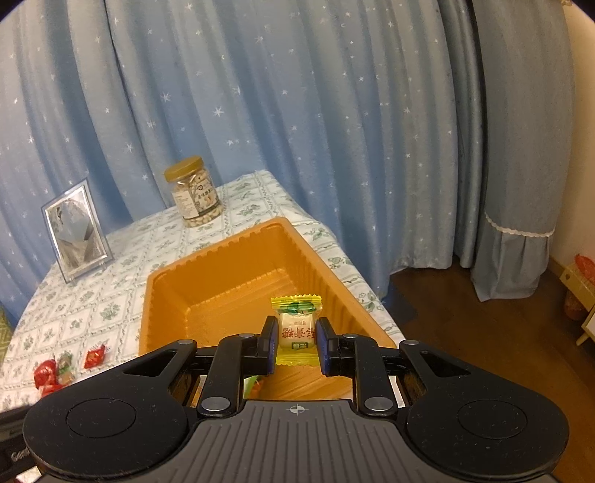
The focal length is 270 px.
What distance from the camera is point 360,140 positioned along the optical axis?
2.711 feet

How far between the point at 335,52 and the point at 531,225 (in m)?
0.970

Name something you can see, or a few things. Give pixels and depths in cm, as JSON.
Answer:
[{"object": "curtain", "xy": [298, 112], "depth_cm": 82.9}, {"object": "orange tray", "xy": [208, 268], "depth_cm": 37.5}, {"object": "yellow candy", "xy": [296, 325], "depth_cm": 13.9}]

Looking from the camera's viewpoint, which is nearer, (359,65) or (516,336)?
(359,65)

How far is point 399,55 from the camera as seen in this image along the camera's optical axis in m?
0.793

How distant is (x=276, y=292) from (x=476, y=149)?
3.439 feet

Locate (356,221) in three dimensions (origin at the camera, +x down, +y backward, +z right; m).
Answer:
(-0.136, -1.047, 0.232)

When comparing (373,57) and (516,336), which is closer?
(373,57)

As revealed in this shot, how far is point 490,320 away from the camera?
1.013m

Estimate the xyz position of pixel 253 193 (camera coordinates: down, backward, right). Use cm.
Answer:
(-15.3, -65.3, -10.3)

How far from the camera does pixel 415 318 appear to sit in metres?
1.154

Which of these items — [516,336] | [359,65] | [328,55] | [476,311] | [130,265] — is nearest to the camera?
[130,265]

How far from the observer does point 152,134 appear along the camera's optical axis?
690mm

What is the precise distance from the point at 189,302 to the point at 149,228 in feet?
1.392

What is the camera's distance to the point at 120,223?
0.800 metres

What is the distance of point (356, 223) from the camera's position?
105.8 centimetres

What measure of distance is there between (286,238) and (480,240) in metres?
1.107

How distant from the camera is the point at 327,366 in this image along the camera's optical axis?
94 mm
